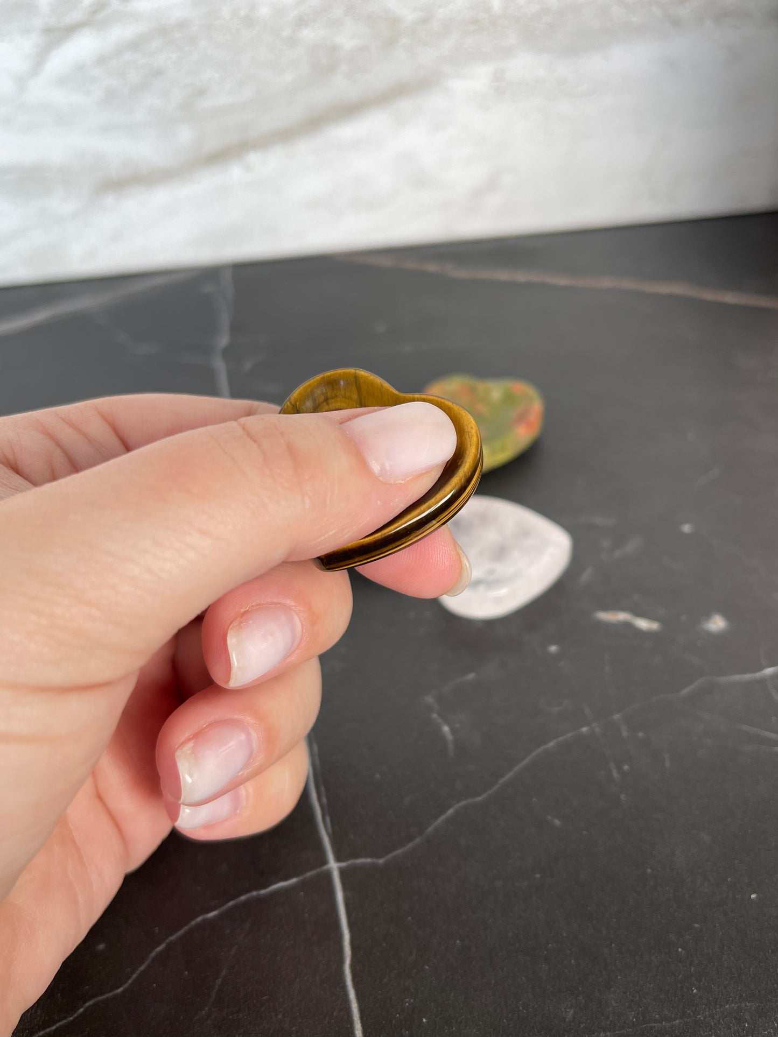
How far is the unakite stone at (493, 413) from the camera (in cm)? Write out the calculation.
Opposite edges: (442, 377), (506, 463)
Actual span ≈ 3.1 cm
Apparent span = √((506 - 442)² + (463 - 377)²) = 107 px
Focal length ≈ 810 px
Distance from the camera = focal length × actual span / apparent span = 810 × 3.1 / 107 = 23.5 cm
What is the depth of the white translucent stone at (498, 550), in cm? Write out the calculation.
Opposite edges: (452, 535), (571, 536)
Actual span ≈ 2.8 cm
Apparent span = √((571 - 452)² + (536 - 535)²) = 119 px
Distance from the camera = focal length × actual span / apparent span = 810 × 2.8 / 119 = 19.1 cm
